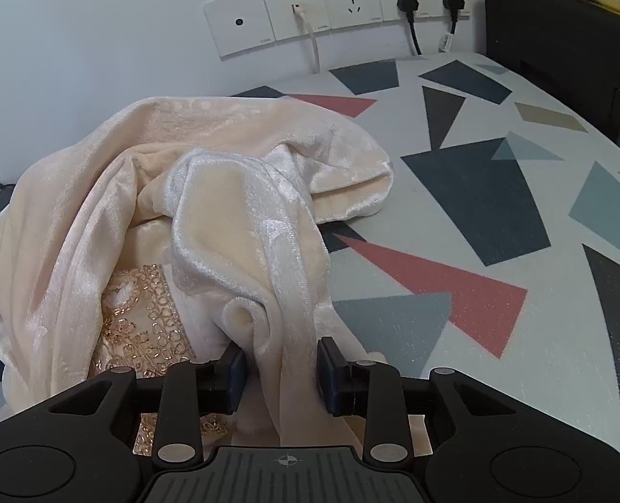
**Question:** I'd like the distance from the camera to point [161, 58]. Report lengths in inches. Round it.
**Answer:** 18 in

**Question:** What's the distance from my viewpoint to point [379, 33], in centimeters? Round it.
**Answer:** 49 cm

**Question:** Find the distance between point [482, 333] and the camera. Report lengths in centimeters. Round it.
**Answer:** 19 cm

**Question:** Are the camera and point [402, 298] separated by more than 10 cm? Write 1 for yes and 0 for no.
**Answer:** 1

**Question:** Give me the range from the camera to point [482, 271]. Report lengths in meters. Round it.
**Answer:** 0.22 m

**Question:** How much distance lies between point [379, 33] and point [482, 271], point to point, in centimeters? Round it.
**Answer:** 45 cm

